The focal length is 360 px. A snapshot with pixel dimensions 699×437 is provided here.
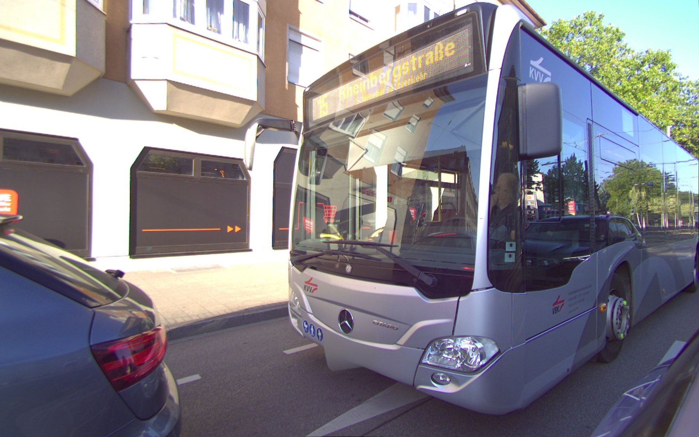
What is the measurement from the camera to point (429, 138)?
2829 mm

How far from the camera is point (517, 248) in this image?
3051 millimetres

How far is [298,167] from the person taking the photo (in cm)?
399

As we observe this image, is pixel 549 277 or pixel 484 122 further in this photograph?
pixel 549 277

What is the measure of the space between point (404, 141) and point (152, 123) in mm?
7412

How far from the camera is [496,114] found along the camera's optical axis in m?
2.27

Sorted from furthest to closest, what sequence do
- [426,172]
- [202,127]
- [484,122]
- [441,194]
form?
[202,127]
[441,194]
[426,172]
[484,122]

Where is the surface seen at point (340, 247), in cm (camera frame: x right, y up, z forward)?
(-4, -28, 317)

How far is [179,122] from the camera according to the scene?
876 cm

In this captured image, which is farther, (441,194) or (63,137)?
(63,137)

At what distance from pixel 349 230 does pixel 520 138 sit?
2.65 m

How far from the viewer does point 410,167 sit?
3579mm

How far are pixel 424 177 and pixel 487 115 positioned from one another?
1.52m

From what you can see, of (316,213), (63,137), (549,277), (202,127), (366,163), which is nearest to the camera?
(366,163)

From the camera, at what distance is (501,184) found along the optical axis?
7.21 ft

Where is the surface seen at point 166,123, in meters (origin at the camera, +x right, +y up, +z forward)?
(-4.22, 2.08, 8.55)

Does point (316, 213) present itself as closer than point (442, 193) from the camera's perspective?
Yes

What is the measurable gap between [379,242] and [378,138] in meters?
0.91

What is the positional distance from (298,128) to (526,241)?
8.50ft

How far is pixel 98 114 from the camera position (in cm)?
764

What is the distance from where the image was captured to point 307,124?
13.2 feet

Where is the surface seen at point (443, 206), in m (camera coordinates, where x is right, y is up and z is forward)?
(1.49, 0.12, 5.44)

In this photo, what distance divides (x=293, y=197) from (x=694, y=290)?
8725mm
